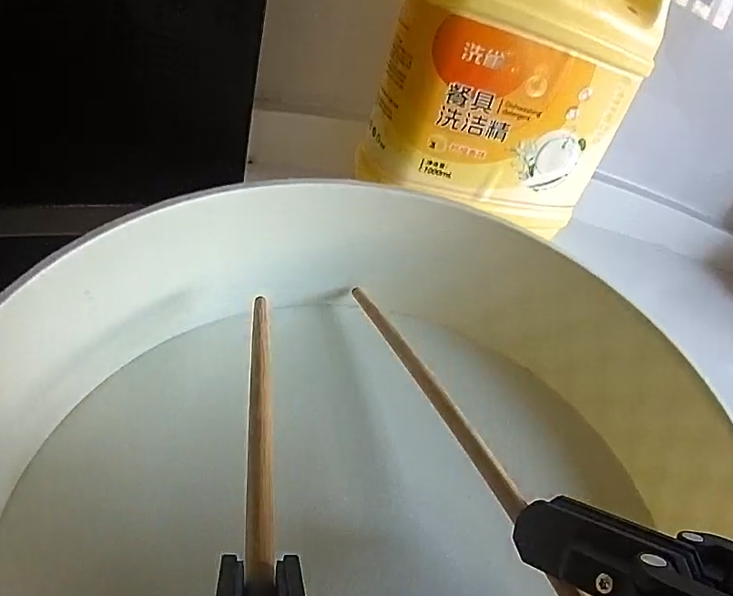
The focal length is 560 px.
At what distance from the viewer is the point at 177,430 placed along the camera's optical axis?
0.178 meters

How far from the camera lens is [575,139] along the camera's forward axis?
289 millimetres

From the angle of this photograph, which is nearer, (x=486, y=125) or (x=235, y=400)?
(x=235, y=400)

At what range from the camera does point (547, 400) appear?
0.783ft

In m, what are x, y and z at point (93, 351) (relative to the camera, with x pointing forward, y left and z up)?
(0.172, 0.091, -0.015)

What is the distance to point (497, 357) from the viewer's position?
0.808ft

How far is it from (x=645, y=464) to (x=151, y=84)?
0.910 feet

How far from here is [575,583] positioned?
12.0 centimetres

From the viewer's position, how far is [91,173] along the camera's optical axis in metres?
0.261

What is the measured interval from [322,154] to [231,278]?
0.175 meters

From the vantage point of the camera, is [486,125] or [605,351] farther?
[486,125]

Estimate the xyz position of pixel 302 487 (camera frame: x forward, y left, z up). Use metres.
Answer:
(0.177, 0.021, -0.063)

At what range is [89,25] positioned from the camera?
0.207m

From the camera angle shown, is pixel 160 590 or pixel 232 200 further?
pixel 232 200

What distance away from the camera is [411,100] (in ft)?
0.874

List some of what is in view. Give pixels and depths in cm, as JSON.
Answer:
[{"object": "wooden chopstick", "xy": [259, 423], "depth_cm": 15.2}, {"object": "yellow dish-soap jug", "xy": [512, 57], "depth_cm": 24.6}]

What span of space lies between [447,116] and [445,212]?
0.248 ft

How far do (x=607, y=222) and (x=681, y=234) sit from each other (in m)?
0.087
